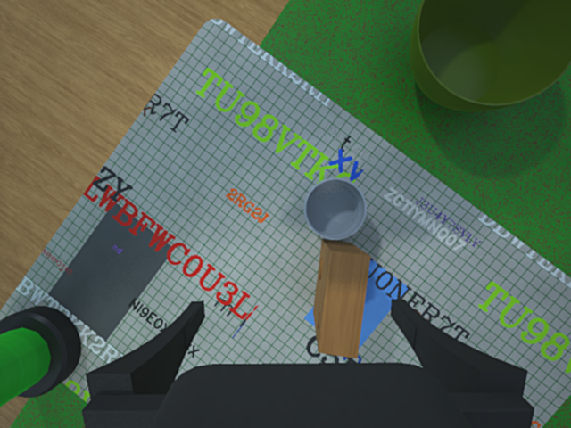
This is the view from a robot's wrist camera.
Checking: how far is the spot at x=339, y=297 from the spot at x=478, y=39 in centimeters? 27.6 centimetres
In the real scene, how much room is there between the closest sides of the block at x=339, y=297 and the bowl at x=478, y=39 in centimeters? 14.0 centimetres
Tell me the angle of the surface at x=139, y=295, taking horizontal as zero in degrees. 0°
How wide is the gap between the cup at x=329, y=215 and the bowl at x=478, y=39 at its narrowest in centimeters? 9.8 centimetres
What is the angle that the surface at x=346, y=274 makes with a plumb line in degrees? 90°
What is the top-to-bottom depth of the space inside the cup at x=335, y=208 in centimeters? 3.1 centimetres
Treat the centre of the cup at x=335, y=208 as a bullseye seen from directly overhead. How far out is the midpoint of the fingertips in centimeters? 6.3 centimetres
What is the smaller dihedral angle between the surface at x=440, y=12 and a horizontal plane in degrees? 59°
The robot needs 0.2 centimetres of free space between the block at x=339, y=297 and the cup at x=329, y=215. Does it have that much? yes
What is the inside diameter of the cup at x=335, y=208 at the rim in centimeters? 5.1 centimetres
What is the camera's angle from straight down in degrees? 3°
